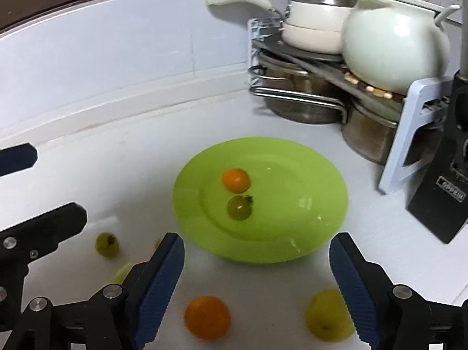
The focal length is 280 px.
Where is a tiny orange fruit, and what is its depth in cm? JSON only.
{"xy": [236, 180], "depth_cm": 33.8}
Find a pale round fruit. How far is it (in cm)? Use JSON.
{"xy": [328, 321], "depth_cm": 19.2}
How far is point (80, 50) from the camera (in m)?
0.417
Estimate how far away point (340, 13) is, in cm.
38.8
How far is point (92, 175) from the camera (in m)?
0.383
